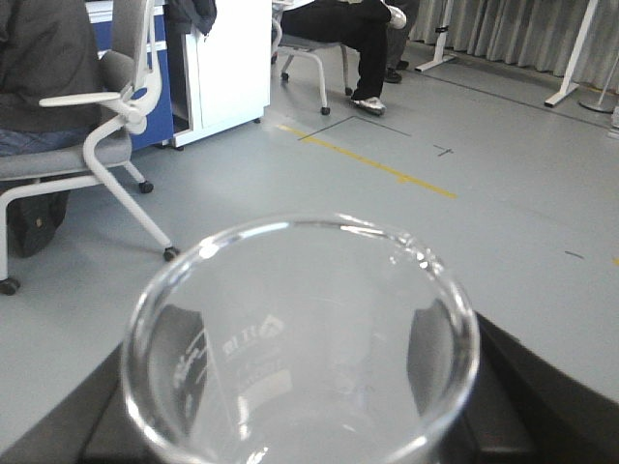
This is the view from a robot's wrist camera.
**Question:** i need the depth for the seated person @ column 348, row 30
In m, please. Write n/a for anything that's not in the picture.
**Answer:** 2.72

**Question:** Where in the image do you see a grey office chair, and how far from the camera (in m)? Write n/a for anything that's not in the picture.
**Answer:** column 106, row 145, 1.50 m

